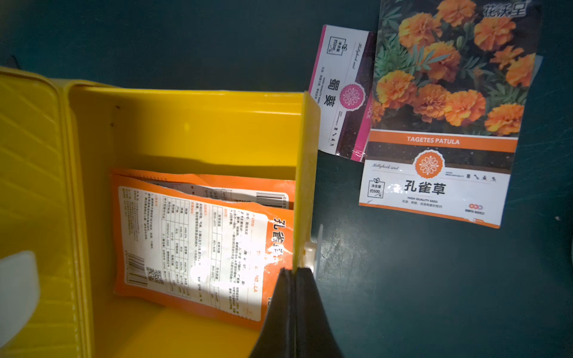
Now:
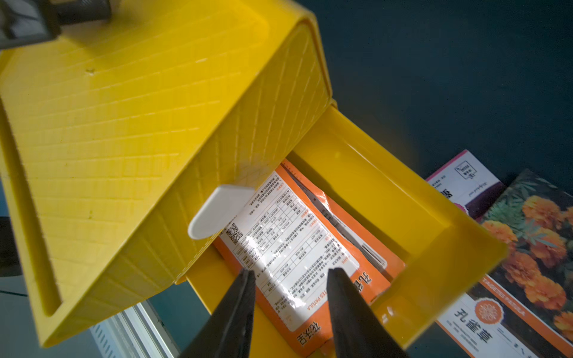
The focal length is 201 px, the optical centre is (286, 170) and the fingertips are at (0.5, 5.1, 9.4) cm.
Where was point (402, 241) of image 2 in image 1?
[285, 160]
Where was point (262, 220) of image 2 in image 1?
[164, 244]
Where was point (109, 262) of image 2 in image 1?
out of view
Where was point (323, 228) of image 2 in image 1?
[217, 208]
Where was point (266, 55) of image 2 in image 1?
out of view
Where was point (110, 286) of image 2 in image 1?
out of view
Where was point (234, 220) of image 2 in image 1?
[145, 264]
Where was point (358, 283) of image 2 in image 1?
[277, 233]
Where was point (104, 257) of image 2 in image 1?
out of view
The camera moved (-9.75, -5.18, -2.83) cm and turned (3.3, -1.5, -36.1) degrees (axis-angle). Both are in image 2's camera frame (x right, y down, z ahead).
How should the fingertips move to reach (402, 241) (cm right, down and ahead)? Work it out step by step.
Match in image 1: (285, 160)
Lens distortion: small
With the camera's turn undone = (285, 160) rotated by (-3.3, 1.5, 36.1) degrees = (292, 174)
Parallax in x = 292 - 402 = -110 px
Pixels from centre = 292 - 286 = 6 px
Depth = (focal length * move right - pixels from centre * move ahead) / parallax = (201 * (-9.75) - 6 * (-2.83)) / (-110) = (-1959.75 - (-16.98)) / (-110) = -1942.77 / (-110) = 17.7 cm
Right of the camera: about 10.3 cm
Down from the camera: about 5.8 cm
Offset = (right, down, depth) - fingertips = (10.3, 5.8, 17.7) - (0.5, 5.1, 9.4) = (9.8, 0.7, 8.3) cm
Would the fingertips close on that exact spot? no
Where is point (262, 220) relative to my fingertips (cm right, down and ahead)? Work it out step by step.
Match in image 1: (164, 244)
Lens distortion: small
With the camera's turn undone = (164, 244) rotated by (-3.3, 1.5, 36.1) degrees = (146, 170)
Parallax in x = 146 - 262 = -116 px
Pixels from centre = 146 - 286 = -140 px
Depth = (focal length * move right - pixels from centre * move ahead) / parallax = (201 * (-9.75) - (-140) * (-2.83)) / (-116) = (-1959.75 - 396.2) / (-116) = -2355.95 / (-116) = 20.3 cm
Right of the camera: about -2.4 cm
Down from the camera: about 4.8 cm
Offset = (right, down, depth) - fingertips = (-2.4, 4.8, 20.3) - (0.5, 5.1, 9.4) = (-2.9, -0.3, 10.9) cm
Would the fingertips close on that exact spot? no
